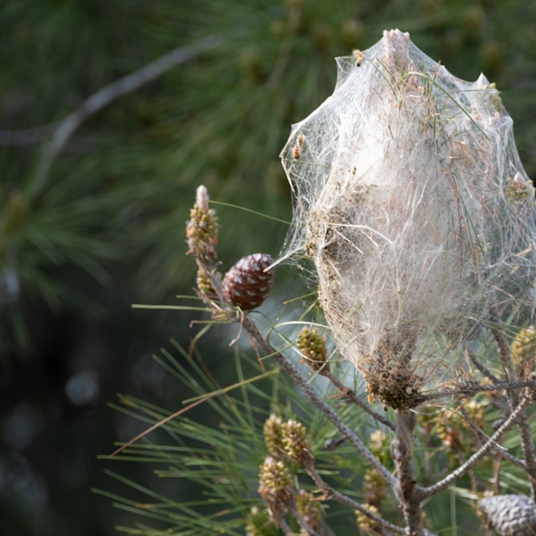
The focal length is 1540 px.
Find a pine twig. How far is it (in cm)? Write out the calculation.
Pixel: (315, 396)
Edge pixels: (243, 317), (395, 483)
Apparent span = √((395 - 243)² + (483 - 317)²) = 225 px
Physical span ≈ 14.2 cm
Distance from the camera = focal length · physical span / apparent span = 1540 · 14.2 / 225 = 97.2 cm
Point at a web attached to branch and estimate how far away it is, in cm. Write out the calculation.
Pixel: (416, 219)
Edge pixels: (374, 46), (458, 380)
Apparent span = √((458 - 374)² + (380 - 46)²) = 344 px
Physical span ≈ 21.6 cm
Distance from the camera = focal length · physical span / apparent span = 1540 · 21.6 / 344 = 96.7 cm
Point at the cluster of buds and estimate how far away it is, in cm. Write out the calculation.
Pixel: (203, 243)
Edge pixels: (200, 186), (206, 299)
Apparent span = √((206 - 200)² + (299 - 186)²) = 113 px
Physical span ≈ 7.2 cm
Distance from the camera = focal length · physical span / apparent span = 1540 · 7.2 / 113 = 98.1 cm
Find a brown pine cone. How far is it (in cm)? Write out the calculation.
Pixel: (249, 281)
Edge pixels: (233, 304), (267, 253)
Apparent span = √((267 - 233)² + (304 - 253)²) = 61 px
Physical span ≈ 3.8 cm
Distance from the camera = focal length · physical span / apparent span = 1540 · 3.8 / 61 = 95.9 cm
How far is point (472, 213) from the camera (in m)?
0.96
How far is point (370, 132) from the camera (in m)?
0.97
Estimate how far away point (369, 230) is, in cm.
96.1
